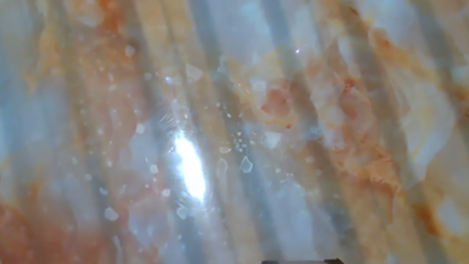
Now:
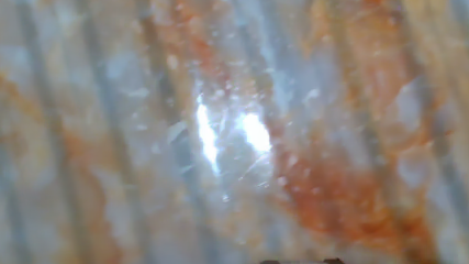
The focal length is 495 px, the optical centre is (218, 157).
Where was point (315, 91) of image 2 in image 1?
[39, 134]
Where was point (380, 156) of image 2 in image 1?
[109, 210]
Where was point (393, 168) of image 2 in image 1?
[124, 224]
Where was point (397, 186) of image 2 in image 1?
[127, 245]
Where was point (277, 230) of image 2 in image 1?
out of view
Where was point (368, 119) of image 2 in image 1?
[98, 165]
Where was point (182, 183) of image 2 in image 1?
out of view
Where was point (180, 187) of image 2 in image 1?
out of view
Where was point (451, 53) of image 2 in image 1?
[196, 86]
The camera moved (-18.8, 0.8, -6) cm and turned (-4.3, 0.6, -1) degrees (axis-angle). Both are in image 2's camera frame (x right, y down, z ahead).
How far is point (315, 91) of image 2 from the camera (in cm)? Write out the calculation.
In image 1: (39, 134)
Lens distortion: small
Corrected for the turn = (39, 134) rotated by (4.3, -0.6, 1) degrees = (33, 93)
Disparity in x = 33 − 315 = -282 px
Pixels from centre = 33 − 218 = -185 px
Depth = (focal length × move right − pixels from centre × move ahead) / disparity = (495 × (-18.8) − (-185) × (-6)) / (-282) = (-9306 − 1110) / (-282) = -10416 / (-282) = 36.9 cm
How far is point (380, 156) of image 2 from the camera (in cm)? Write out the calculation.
In image 1: (109, 210)
Lens distortion: small
Corrected for the turn = (109, 210) rotated by (4.3, -0.6, 1) degrees = (104, 171)
Disparity in x = 104 − 380 = -276 px
Pixels from centre = 104 − 218 = -114 px
Depth = (focal length × move right − pixels from centre × move ahead) / disparity = (495 × (-18.8) − (-114) × (-6)) / (-276) = (-9306 − 684) / (-276) = -9990 / (-276) = 36.2 cm
